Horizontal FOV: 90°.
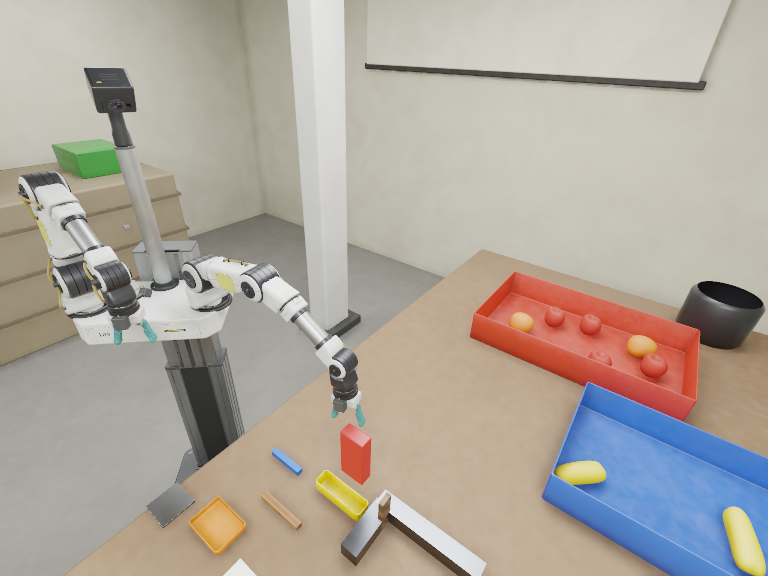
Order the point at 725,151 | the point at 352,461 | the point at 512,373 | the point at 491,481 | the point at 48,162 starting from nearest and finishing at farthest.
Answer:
the point at 352,461 → the point at 491,481 → the point at 512,373 → the point at 725,151 → the point at 48,162

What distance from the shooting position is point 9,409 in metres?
2.459

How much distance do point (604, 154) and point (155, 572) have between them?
3365 millimetres

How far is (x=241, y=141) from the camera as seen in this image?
494.4 cm

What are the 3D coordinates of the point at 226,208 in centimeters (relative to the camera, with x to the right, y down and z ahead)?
(-207.9, -104.9, 509.0)

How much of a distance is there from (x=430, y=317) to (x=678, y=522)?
1243 mm

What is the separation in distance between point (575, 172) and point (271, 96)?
355.8 centimetres

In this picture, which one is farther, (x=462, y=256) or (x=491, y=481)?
(x=462, y=256)

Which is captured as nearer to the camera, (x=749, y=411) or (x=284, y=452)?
(x=284, y=452)

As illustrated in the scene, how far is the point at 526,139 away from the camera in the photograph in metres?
3.121

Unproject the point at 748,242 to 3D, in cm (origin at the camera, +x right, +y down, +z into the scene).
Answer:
(241.7, -30.2, 255.7)

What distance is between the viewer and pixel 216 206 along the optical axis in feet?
16.286

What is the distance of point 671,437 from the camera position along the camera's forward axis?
55.29 inches

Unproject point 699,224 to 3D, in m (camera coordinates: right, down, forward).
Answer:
(2.188, -0.440, 2.674)

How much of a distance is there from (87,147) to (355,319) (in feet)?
8.446

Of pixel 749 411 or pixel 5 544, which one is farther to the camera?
pixel 5 544

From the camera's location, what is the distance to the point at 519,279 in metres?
2.256

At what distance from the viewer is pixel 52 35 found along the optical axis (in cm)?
323.4

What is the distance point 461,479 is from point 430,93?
321.6cm

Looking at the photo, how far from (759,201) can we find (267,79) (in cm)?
471.6

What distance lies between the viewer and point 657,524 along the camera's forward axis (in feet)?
3.854

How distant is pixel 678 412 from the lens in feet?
4.848

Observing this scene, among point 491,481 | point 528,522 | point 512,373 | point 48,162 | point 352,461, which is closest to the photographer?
point 352,461
